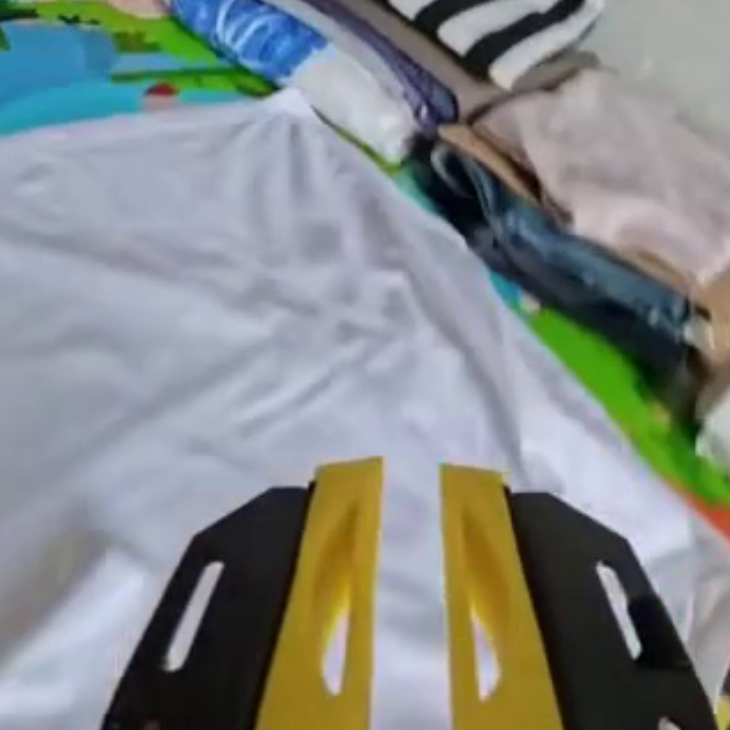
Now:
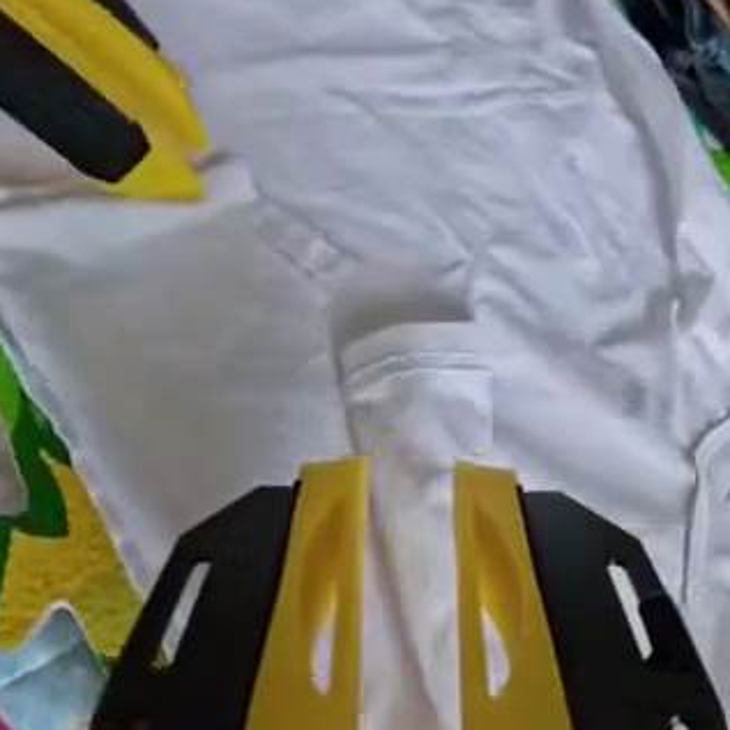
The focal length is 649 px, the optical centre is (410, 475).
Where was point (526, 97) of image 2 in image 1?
[355, 371]
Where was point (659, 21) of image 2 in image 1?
[455, 199]
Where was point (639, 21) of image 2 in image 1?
[435, 200]
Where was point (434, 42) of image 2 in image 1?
[258, 340]
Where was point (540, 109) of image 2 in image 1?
[371, 380]
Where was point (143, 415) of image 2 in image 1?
out of view
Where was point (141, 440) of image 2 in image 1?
out of view
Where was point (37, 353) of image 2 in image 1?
out of view
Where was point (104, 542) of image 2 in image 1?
out of view
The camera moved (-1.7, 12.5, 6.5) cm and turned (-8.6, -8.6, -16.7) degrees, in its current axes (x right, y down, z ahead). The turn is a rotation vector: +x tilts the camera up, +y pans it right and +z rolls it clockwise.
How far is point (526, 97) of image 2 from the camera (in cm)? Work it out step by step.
Match in image 1: (355, 371)
Lens distortion: too large to triangulate
Estimated depth ≈ 44.7 cm
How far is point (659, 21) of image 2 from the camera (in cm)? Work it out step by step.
Match in image 1: (455, 199)
Lens distortion: too large to triangulate
Estimated depth ≈ 62.3 cm
